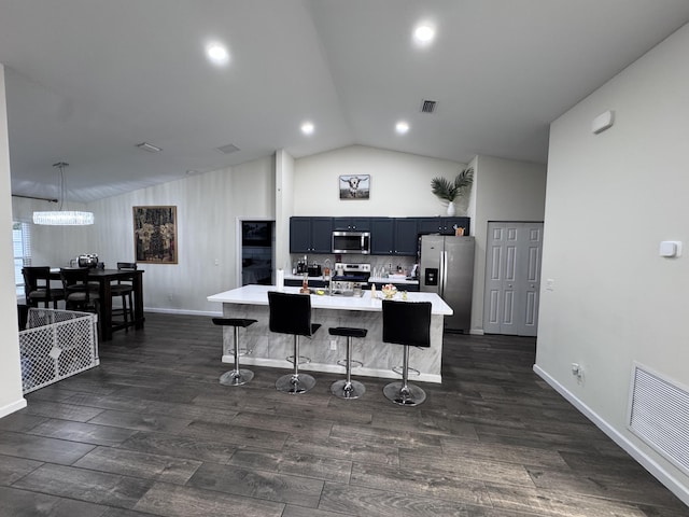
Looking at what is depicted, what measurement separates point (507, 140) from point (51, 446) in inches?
235

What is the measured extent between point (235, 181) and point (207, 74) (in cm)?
314

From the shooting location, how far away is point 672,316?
2.03m

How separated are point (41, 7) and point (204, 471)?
137 inches

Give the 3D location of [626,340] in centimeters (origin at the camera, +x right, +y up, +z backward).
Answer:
(225, -66, -240)

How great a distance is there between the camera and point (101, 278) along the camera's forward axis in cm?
470

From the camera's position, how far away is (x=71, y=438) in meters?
2.38

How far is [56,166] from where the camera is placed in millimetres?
4750

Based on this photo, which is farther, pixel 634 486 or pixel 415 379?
pixel 415 379

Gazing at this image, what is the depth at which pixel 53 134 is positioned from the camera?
12.4 ft

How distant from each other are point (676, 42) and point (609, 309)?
199 centimetres

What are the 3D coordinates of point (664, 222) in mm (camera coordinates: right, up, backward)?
(2240, 252, -2100)

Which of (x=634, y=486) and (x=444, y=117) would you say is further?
(x=444, y=117)

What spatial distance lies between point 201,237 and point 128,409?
13.6ft

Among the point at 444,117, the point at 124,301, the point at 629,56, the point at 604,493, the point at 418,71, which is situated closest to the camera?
the point at 604,493

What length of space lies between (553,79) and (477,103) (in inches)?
33.2

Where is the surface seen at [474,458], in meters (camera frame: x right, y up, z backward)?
(0.96, -1.48, -2.23)

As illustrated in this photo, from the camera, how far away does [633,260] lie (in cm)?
235

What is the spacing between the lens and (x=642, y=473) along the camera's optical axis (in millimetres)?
2127

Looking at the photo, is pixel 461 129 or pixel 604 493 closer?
pixel 604 493

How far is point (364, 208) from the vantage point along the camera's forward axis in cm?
614

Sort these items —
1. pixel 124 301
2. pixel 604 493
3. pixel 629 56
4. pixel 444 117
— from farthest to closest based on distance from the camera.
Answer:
pixel 124 301 → pixel 444 117 → pixel 629 56 → pixel 604 493

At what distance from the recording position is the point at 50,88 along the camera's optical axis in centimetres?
301
